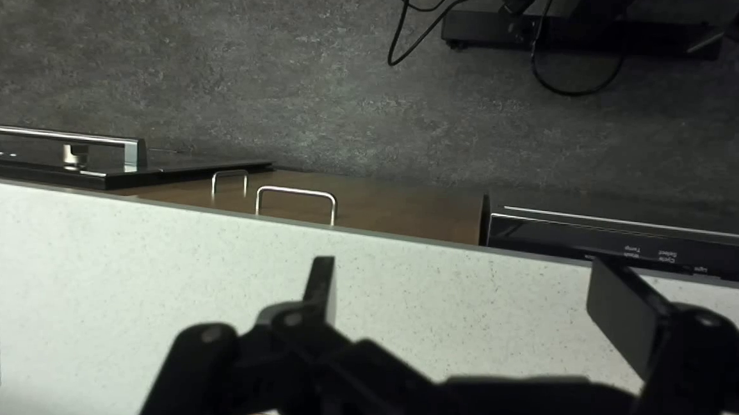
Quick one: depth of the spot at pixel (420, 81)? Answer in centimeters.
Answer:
Its depth is about 130.4 centimeters.
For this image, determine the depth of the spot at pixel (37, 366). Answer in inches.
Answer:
I'd estimate 23.2 inches.
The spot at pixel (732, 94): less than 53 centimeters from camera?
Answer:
no
